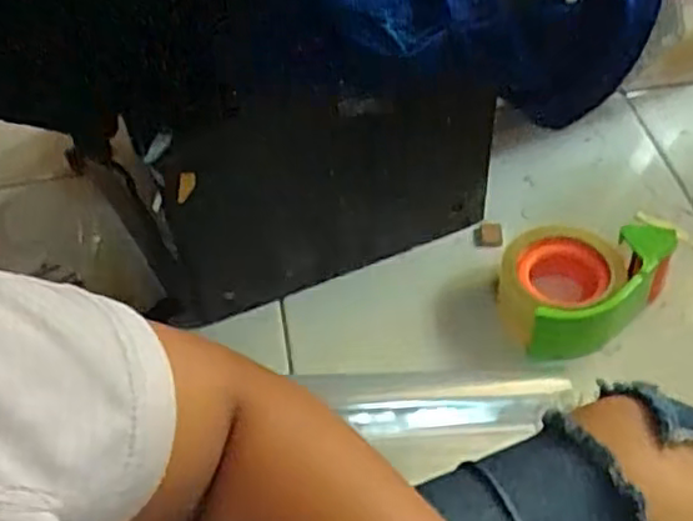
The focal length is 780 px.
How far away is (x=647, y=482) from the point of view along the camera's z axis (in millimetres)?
394

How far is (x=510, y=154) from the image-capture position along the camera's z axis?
78.7cm

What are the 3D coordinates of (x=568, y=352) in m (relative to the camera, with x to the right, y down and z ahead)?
(0.182, 0.076, 0.636)

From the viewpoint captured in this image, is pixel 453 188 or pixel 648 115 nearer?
pixel 453 188

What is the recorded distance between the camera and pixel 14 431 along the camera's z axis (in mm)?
217

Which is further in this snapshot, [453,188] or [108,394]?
[453,188]

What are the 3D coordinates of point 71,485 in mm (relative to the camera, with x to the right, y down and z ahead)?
(-82, 67, 231)

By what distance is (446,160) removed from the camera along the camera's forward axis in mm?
673

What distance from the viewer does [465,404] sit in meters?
0.612

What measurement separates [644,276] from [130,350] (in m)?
0.476

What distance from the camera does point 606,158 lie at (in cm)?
78.3

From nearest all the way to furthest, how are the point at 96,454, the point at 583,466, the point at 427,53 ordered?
the point at 96,454 → the point at 583,466 → the point at 427,53

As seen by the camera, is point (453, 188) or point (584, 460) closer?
point (584, 460)

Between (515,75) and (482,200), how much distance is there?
145 millimetres

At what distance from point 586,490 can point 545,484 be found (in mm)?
20

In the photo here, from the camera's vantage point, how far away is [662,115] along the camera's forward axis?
2.658ft

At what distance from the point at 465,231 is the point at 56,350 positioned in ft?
1.766

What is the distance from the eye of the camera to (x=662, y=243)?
642mm

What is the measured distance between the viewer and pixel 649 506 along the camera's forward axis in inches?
15.06

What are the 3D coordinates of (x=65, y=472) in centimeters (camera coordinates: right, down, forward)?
(-8.3, 6.3, 22.9)

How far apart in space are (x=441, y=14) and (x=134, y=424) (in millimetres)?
335

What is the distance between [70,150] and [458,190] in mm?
393

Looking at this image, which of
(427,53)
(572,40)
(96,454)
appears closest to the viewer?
(96,454)
